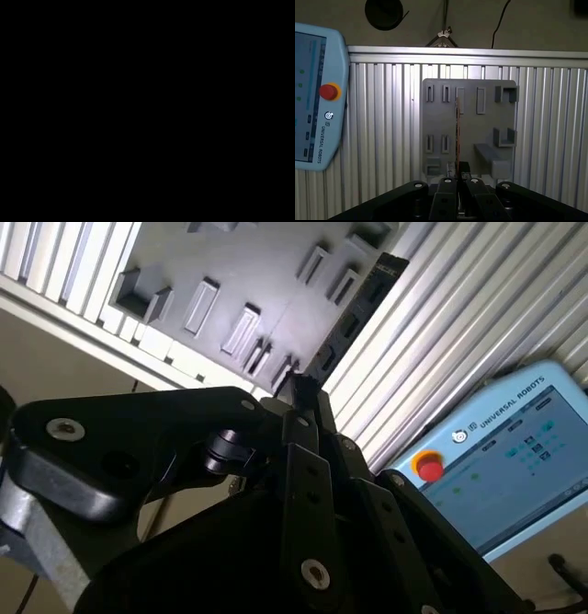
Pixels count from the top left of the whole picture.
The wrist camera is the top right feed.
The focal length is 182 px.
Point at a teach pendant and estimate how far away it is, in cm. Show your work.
Position in the image: (316, 96)
Endpoints: (321, 27), (321, 170)
Span in pixels = 170 - 27 = 143 px
True span: about 29.0 cm
Depth = focal length * true span / span in pixels = 182 * 29.0 / 143 = 36.9 cm
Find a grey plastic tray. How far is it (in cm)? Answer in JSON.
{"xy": [468, 151], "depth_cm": 41.0}
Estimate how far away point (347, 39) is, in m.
1.17
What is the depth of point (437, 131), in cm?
40.3
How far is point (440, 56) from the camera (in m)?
0.40
